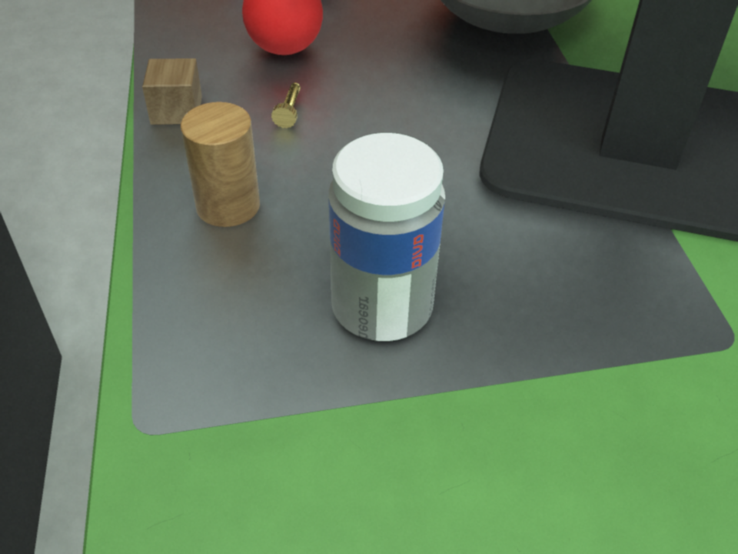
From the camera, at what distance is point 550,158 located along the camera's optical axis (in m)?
0.60

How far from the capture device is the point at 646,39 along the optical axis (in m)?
0.54

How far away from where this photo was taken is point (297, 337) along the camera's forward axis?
0.50 m

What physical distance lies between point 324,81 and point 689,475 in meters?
0.41

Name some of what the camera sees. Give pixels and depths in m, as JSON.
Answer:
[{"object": "cylinder", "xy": [221, 163], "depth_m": 0.525}, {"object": "jar", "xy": [385, 235], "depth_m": 0.430}]

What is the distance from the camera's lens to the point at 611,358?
1.626 ft

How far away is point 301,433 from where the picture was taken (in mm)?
458

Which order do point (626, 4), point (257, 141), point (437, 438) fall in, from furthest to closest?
point (626, 4) > point (257, 141) > point (437, 438)

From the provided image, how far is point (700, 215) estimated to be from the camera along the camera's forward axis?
567 mm

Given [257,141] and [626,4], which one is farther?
[626,4]

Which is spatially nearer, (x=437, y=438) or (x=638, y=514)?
(x=638, y=514)

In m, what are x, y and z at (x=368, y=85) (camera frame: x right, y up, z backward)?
(0.000, 0.156, -0.681)

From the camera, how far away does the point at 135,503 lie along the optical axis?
42.9 centimetres

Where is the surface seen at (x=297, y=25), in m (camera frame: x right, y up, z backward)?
(-0.058, 0.202, -0.666)

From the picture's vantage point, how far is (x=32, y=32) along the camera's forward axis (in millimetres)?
2354

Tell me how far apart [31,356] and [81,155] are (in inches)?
28.96

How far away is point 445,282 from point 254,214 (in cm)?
14.2

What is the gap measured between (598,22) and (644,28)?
0.777 ft
